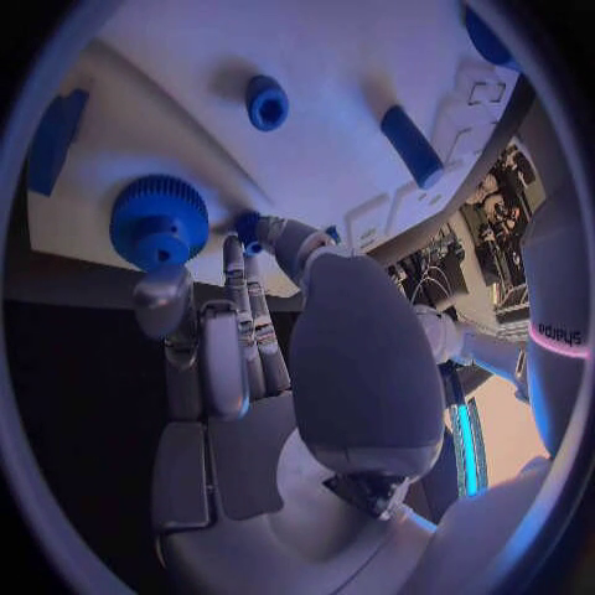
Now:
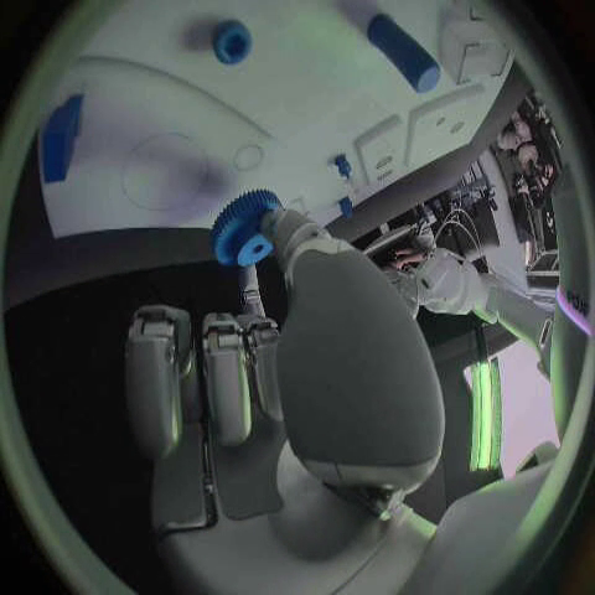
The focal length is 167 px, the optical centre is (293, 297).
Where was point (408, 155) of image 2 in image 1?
[389, 227]
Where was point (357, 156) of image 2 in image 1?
[346, 228]
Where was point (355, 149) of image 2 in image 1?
[345, 222]
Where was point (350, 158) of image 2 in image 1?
[339, 229]
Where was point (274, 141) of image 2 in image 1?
[275, 209]
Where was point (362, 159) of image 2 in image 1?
[350, 231]
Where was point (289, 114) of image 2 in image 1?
[295, 187]
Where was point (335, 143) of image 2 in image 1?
[328, 215]
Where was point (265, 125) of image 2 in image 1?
[272, 194]
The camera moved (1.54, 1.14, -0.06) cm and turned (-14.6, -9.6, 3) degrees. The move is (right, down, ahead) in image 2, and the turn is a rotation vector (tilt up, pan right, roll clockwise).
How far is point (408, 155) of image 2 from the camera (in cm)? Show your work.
Same point in image 1: (389, 227)
Lens distortion: too large to triangulate
Depth by eye ≈ 16.4 cm
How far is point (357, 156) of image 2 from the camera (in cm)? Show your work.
Same point in image 1: (346, 228)
Lens distortion: too large to triangulate
Depth by eye ≈ 15.4 cm
